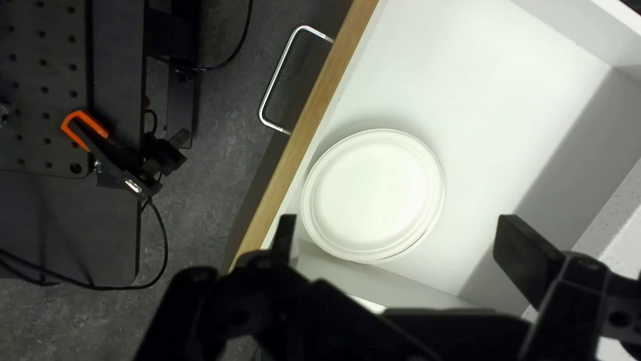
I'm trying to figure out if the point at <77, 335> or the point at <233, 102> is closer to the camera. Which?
the point at <233, 102>

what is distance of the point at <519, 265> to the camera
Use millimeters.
roughly 138 mm

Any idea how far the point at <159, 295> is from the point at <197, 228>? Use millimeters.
roughly 290 mm

